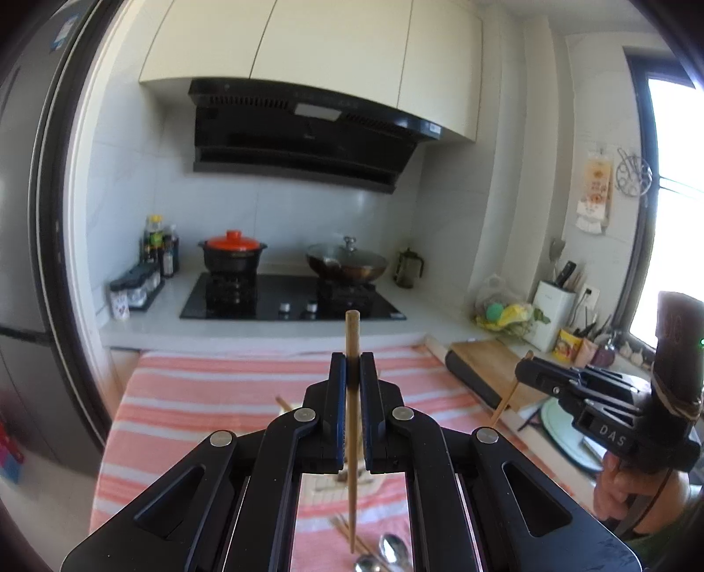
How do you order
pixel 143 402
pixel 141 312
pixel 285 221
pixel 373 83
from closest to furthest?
pixel 143 402, pixel 141 312, pixel 373 83, pixel 285 221

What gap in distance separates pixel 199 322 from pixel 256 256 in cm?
30.7

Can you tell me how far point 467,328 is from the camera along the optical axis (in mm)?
950

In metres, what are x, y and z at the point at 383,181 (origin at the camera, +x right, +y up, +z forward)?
(0.153, 0.496, 1.154)

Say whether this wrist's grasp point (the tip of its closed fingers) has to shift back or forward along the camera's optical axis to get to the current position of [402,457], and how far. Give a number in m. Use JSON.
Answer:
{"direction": "back", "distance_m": 0.068}

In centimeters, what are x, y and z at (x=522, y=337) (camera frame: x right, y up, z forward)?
(69.9, -18.7, 92.7)

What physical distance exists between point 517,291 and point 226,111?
128.9 cm

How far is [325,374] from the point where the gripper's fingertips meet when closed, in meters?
0.57

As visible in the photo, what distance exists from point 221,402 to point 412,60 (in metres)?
1.20

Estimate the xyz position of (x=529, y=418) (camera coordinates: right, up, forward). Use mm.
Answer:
(418, -295, 477)

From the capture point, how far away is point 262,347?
2.241ft

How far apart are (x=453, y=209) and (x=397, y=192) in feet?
1.08

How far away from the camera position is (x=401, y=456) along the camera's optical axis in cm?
6.2

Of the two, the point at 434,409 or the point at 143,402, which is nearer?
the point at 143,402

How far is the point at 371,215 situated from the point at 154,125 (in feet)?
3.52

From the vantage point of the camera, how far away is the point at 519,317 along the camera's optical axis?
2.711 feet

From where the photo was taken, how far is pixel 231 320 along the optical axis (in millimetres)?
728

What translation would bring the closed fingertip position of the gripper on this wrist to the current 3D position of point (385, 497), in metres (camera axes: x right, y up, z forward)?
(0.061, -0.311, 0.228)

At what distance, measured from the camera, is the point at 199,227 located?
1.03 metres

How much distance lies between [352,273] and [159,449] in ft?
2.49

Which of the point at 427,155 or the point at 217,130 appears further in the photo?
the point at 427,155

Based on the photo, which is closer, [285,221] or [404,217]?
[285,221]

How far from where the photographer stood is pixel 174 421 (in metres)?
0.41

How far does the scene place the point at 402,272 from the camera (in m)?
1.33

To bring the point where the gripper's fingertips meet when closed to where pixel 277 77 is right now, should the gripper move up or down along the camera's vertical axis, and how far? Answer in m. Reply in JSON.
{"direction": "up", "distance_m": 0.680}

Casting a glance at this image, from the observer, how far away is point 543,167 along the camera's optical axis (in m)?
0.79

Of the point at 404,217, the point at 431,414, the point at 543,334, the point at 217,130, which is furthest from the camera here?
the point at 404,217
